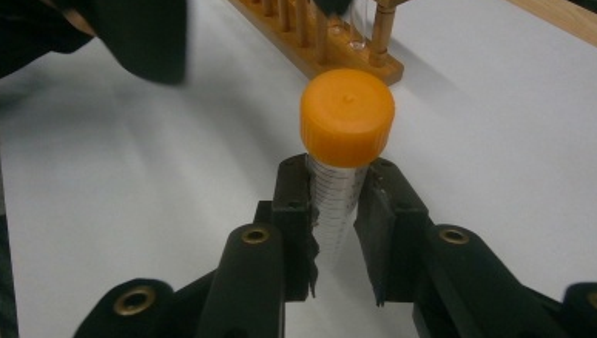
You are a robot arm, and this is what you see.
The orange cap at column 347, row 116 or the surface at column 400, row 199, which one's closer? The orange cap at column 347, row 116.
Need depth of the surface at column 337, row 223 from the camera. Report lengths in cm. Close to 10.1 centimetres.
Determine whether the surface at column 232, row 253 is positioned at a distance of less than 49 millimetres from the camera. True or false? false
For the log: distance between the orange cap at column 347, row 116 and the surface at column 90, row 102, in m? ~0.301 metres
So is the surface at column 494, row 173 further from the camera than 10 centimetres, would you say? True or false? true
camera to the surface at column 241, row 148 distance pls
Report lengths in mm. Depth: 254 millimetres.
